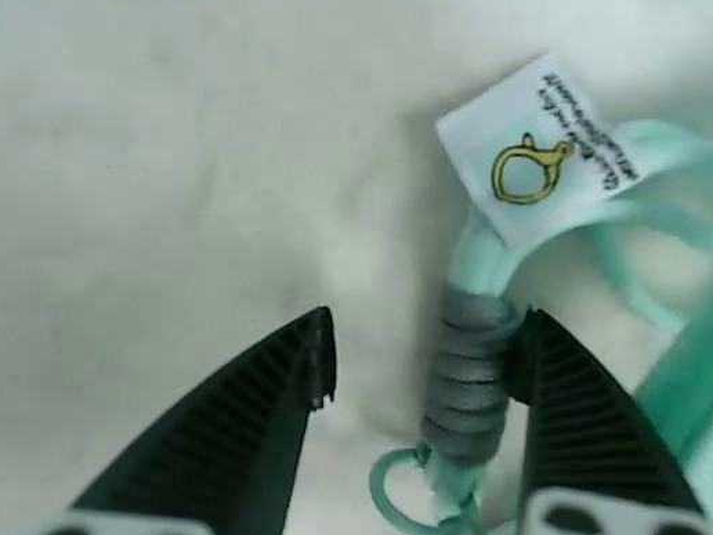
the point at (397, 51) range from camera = 12.7 centimeters
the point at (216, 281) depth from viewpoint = 14.3 centimeters
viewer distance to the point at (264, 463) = 10.0 centimeters
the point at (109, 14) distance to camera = 12.9 centimeters
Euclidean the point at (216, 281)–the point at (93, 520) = 6.9 centimeters
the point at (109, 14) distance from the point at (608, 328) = 12.8 centimeters
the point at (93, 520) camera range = 8.0 centimeters
